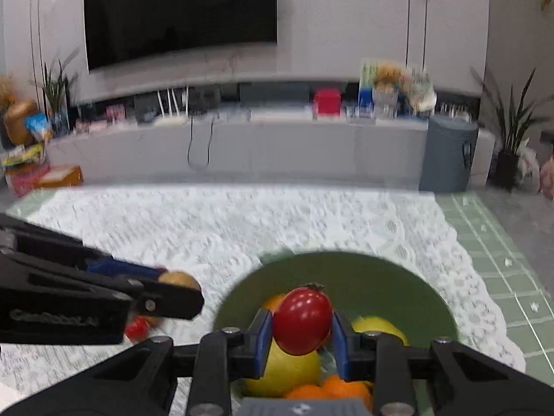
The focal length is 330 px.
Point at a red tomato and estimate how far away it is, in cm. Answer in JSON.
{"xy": [303, 320], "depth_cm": 13.7}
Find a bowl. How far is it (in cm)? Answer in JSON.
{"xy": [351, 274], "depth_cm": 33.0}
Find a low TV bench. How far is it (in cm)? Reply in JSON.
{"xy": [242, 139], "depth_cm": 161.8}
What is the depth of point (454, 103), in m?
1.663
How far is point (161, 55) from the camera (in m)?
1.524
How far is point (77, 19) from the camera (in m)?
1.364
